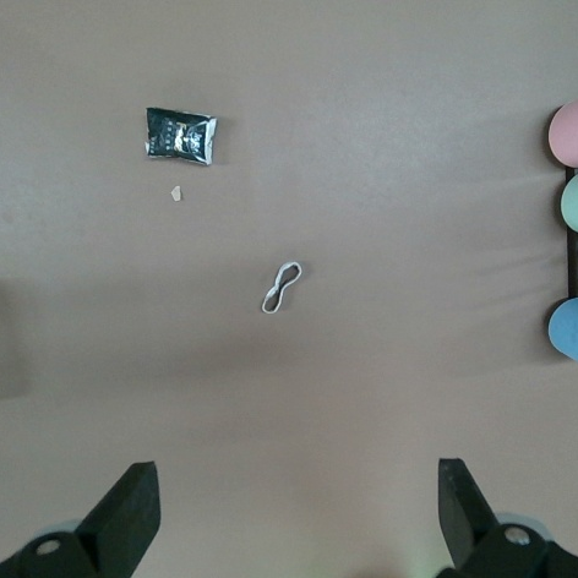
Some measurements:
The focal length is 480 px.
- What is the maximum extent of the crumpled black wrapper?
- It measures roughly 76 mm.
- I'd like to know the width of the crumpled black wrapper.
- I'd estimate 51 mm.
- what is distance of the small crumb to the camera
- The small crumb sits about 576 mm away.
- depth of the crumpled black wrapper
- The crumpled black wrapper sits about 542 mm away.
